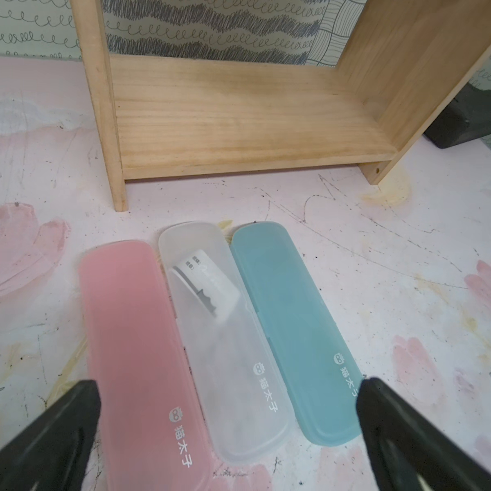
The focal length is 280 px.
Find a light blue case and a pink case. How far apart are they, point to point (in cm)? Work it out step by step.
Light blue case: pixel (322, 375), depth ≈ 25.7 cm
Pink case: pixel (153, 428), depth ≈ 21.6 cm
Offset across the image ≈ 14.8 cm
Depth offset = 25.7 - 21.6 = 4.1 cm
Total distance = sqrt(offset across the image^2 + depth offset^2) = sqrt(14.8^2 + 4.1^2) = 15.4 cm
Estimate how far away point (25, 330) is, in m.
0.246
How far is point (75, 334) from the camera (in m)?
0.253
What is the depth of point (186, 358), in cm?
25.0
